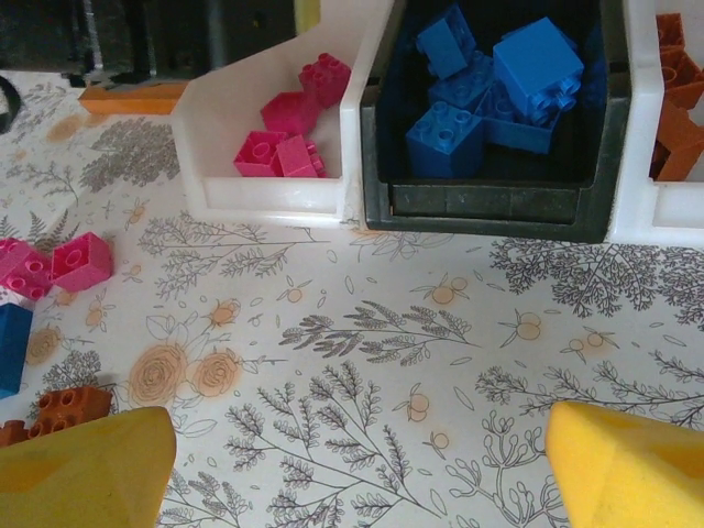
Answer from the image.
Would you say the gripper sits to the left of the orange-brown brick near <61, 405>?
A: Yes
B: No
-> B
Is the Euclidean distance from the gripper fingertips to the blue brick near <9, 347> at most 20 cm?
A: Yes
B: No
-> B
Hey, if I nudge the gripper 30 cm forward, are the fingertips going to end up past the orange-brown brick near <61, 405>?
A: No
B: Yes
-> B
